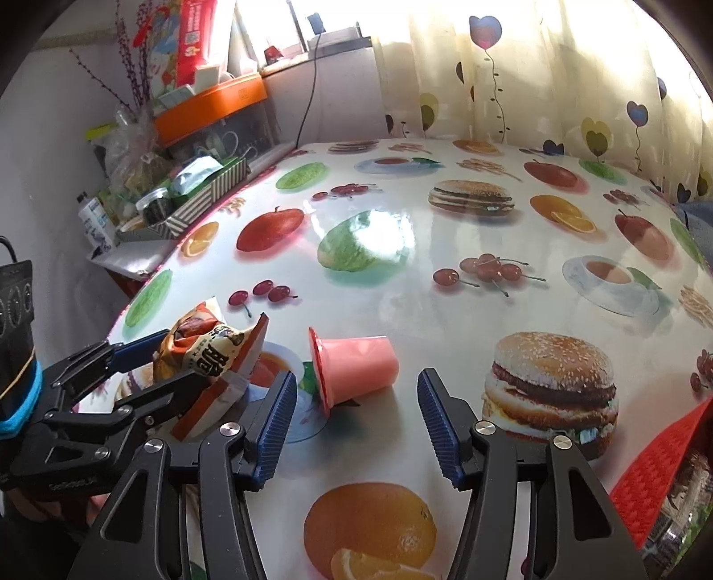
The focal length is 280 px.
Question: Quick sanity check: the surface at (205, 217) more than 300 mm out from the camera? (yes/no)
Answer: yes

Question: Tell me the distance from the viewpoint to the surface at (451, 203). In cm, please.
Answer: Roughly 25.6 cm.

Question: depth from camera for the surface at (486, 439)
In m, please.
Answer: Somewhere near 0.069 m.

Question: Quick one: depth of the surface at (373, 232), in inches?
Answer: Its depth is about 9.7 in.

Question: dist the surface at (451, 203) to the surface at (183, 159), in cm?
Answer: I get 67.3 cm.

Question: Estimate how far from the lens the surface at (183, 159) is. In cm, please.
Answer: Looks like 53.8 cm.

